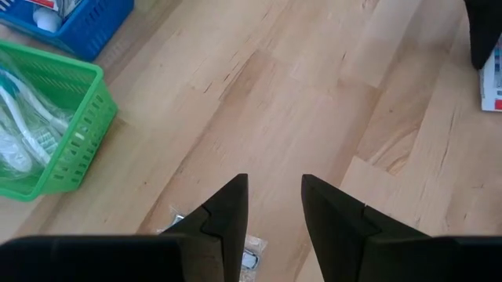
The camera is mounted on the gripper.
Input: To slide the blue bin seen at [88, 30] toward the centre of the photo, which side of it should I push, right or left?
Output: left
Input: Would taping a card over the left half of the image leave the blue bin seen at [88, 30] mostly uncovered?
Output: no
